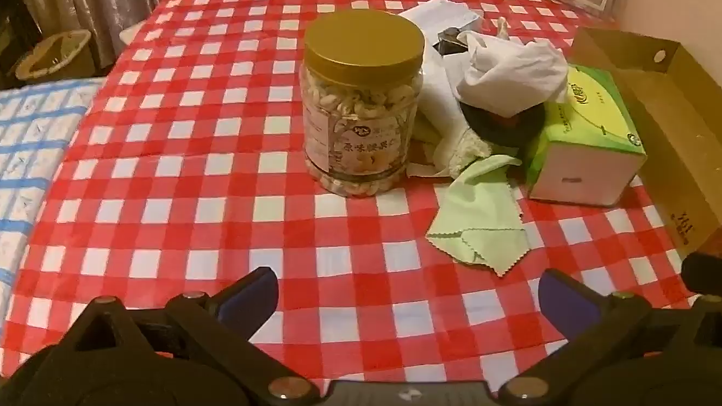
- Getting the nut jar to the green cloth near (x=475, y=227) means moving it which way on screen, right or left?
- right
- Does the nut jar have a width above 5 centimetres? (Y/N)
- Y
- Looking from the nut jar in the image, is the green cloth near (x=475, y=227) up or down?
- down
